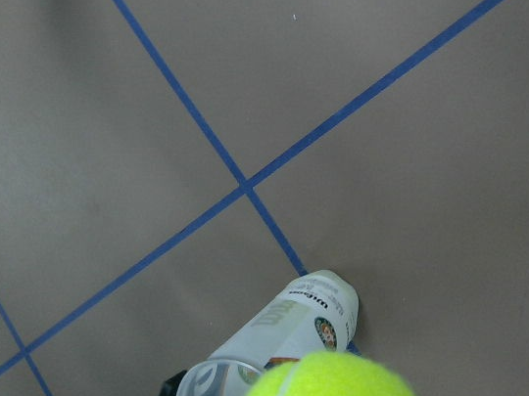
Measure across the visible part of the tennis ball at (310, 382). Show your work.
True size: about 5.0 cm
Opposite edges: (257, 382), (405, 382)
Apparent size = 405 - 257 = 148 px
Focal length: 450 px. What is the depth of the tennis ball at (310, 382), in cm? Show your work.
Depth = focal length * true size / apparent size = 450 * 5.0 / 148 = 15.2 cm
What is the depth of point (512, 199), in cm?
39.1
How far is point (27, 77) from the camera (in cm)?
55.5
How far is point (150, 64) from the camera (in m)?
0.497
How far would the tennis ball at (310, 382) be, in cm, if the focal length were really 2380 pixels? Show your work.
Depth = focal length * true size / apparent size = 2380 * 5.0 / 148 = 80.4 cm
